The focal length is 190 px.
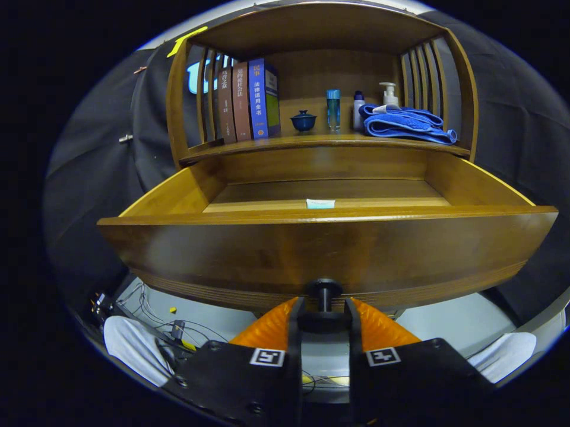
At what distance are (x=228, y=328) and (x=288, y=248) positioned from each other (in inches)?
34.67

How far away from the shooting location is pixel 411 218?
0.097m

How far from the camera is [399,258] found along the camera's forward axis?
0.375 ft

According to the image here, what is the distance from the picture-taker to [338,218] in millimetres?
108

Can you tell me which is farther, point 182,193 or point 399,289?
point 182,193

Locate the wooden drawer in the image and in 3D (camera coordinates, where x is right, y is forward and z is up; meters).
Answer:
(328, 252), at (0.027, 0.121, -0.029)

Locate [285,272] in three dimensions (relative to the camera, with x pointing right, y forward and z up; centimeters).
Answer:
(-0.1, 13.9, -5.0)

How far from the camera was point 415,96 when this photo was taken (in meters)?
0.353

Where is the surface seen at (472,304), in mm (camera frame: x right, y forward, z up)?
(786, 441, -463)

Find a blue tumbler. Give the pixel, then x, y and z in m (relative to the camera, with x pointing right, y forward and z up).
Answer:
[333,110], at (0.115, 0.450, 0.326)

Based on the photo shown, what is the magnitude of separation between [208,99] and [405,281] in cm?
56.1

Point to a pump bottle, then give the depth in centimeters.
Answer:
(389, 95), 38.5 centimeters

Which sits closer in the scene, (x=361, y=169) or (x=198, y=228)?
(x=198, y=228)

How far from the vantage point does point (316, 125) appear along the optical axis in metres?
0.568

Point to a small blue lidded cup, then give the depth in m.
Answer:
[303, 120], 0.462 m

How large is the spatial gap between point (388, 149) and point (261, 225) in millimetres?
364

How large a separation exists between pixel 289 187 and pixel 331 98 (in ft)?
1.018

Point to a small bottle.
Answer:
(357, 105)

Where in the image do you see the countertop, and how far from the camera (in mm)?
(322, 142), 264 mm

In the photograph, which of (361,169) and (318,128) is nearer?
(361,169)

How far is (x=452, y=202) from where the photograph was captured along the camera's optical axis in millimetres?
263

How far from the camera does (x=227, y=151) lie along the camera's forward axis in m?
0.297

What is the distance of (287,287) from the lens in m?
0.148
